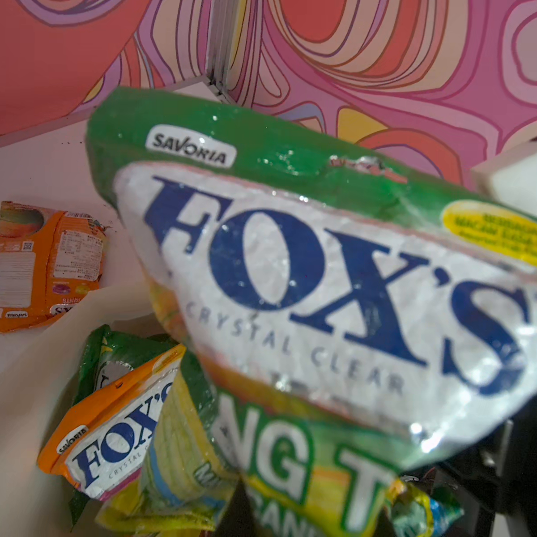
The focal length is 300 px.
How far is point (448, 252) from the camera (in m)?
0.057
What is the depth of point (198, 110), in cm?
7.3
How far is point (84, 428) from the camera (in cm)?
19.4
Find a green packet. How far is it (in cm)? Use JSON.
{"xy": [279, 252], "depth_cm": 5.5}
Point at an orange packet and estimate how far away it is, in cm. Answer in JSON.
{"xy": [46, 262], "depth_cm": 36.9}
